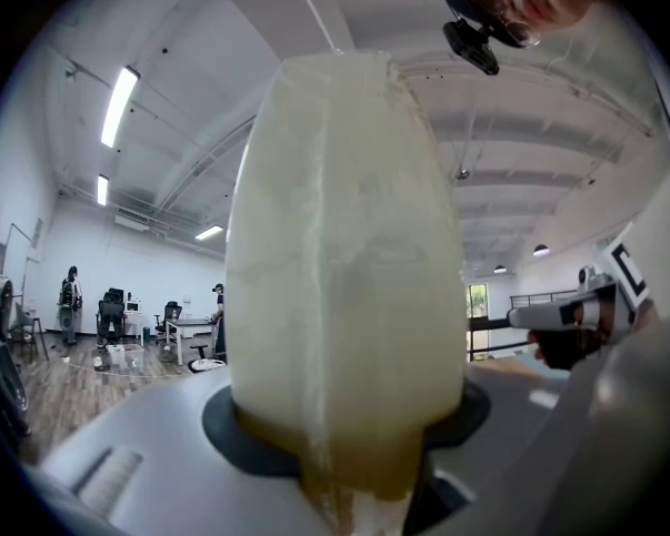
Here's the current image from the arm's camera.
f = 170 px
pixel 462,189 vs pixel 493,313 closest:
pixel 462,189
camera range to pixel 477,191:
3.08 m
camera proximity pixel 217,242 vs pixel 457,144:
pixel 457,144
